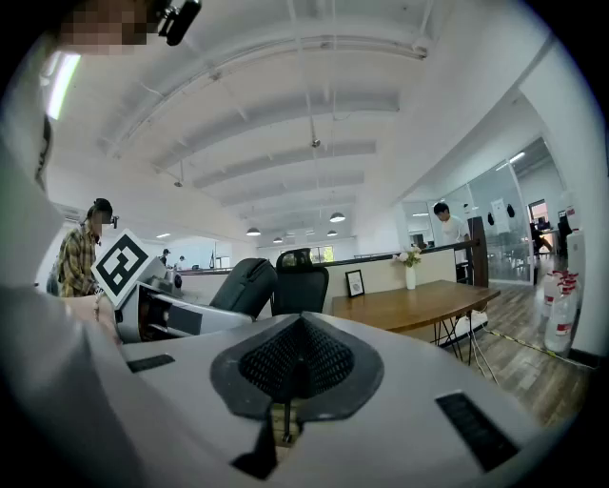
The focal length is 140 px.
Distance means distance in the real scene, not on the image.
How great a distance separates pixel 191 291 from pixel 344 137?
4.022m

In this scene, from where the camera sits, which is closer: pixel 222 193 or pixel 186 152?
pixel 186 152

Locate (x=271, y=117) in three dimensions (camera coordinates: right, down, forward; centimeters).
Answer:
(-57.8, -225.3, 211.8)

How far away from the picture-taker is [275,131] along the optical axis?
245.6 centimetres

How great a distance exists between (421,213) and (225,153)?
548.9 centimetres

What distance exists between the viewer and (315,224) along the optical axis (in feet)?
19.302

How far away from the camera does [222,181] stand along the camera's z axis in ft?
12.235

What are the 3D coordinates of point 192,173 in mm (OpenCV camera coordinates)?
(-2997, -1825, 3122)

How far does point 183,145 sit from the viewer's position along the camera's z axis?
2157 millimetres

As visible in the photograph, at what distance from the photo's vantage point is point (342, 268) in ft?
3.819

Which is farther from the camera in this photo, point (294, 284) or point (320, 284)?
point (294, 284)

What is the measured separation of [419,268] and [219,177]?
4.716 meters

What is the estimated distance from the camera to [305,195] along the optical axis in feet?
16.320

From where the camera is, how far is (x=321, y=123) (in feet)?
7.884

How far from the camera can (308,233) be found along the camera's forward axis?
19.383 ft

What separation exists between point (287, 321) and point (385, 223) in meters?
4.600

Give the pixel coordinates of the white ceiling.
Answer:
(313, 105)

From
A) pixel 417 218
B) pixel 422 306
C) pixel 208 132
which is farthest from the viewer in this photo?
pixel 417 218
